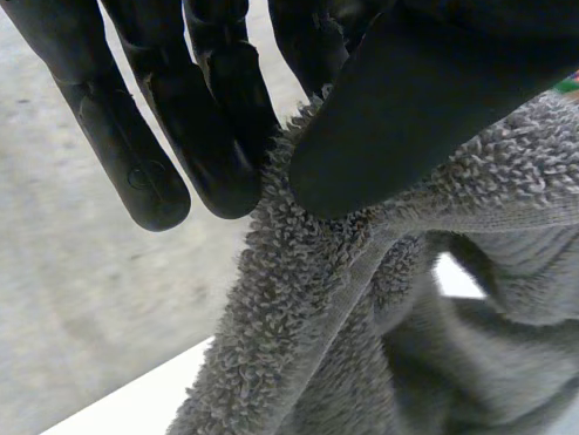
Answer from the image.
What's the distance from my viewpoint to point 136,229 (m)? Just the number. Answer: 0.696
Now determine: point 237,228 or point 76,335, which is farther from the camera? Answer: point 237,228
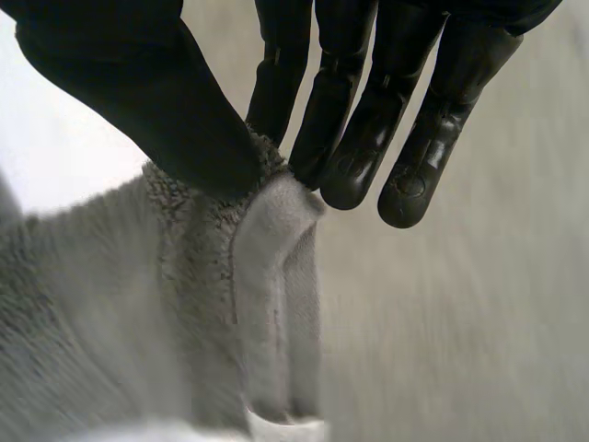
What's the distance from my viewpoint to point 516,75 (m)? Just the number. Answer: 0.537
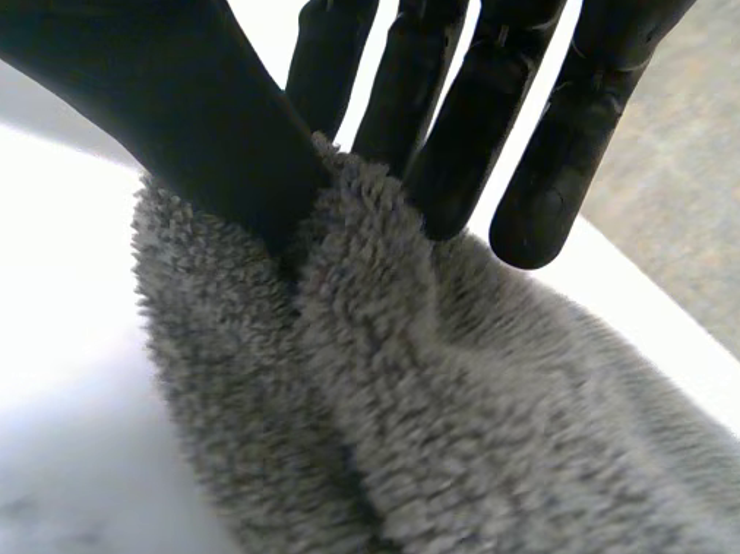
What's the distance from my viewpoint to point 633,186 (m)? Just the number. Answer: 0.757
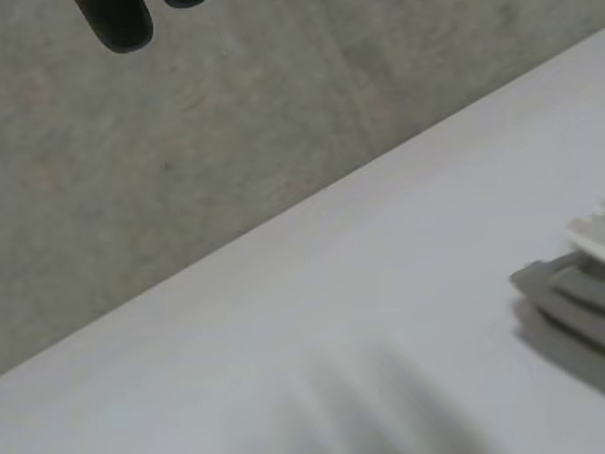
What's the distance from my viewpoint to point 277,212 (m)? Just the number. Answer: 0.709
